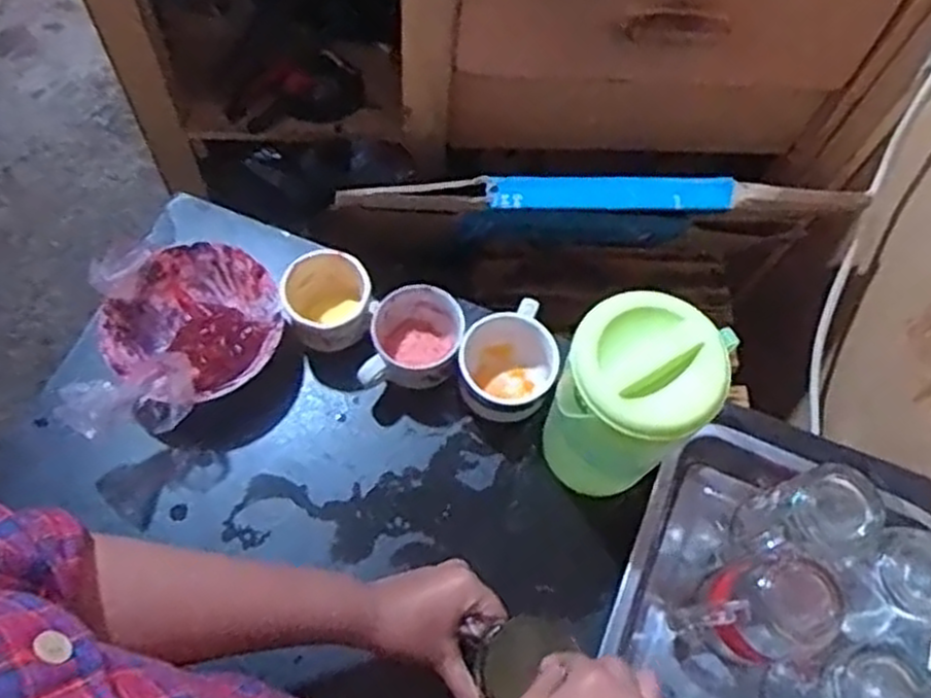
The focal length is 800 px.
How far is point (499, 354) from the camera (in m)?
0.704
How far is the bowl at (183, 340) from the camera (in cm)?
70.0
